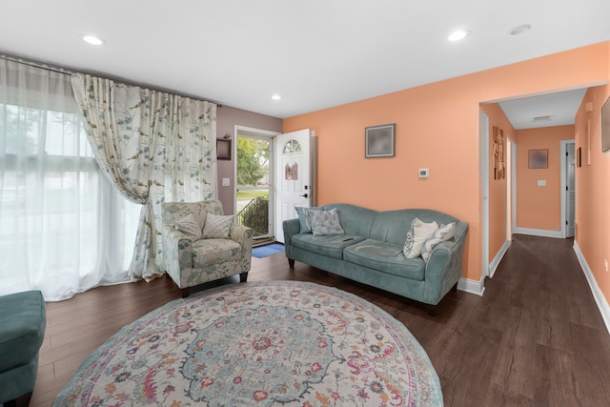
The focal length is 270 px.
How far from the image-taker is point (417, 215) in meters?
3.29

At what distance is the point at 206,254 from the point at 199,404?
1.57m

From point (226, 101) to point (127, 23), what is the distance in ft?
6.67

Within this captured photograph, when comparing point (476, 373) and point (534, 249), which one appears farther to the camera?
point (534, 249)

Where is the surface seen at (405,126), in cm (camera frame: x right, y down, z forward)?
(133, -102, 354)

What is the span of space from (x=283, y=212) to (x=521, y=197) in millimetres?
5415

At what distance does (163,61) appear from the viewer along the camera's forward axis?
275 cm

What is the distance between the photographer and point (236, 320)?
2355 millimetres

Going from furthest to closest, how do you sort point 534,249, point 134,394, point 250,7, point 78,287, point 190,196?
point 534,249 → point 190,196 → point 78,287 → point 250,7 → point 134,394

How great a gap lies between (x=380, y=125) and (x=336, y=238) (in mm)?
1719

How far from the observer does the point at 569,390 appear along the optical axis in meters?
1.59

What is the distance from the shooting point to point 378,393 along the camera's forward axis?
1.56m

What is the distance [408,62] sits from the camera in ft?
8.98

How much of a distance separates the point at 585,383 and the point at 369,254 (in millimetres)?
1713

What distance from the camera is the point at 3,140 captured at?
8.32 feet

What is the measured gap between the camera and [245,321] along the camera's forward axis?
2.34 m

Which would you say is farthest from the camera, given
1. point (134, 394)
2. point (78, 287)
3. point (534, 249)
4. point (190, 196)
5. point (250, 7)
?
point (534, 249)

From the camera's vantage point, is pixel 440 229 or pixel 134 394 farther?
pixel 440 229

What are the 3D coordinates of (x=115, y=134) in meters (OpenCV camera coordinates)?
(-2.22, -0.80, 3.14)

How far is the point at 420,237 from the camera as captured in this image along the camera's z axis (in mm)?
2732

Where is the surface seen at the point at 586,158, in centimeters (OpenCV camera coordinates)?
(367, -58, 349)

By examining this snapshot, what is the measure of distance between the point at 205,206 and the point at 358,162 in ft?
7.63

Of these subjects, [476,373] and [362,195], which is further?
[362,195]
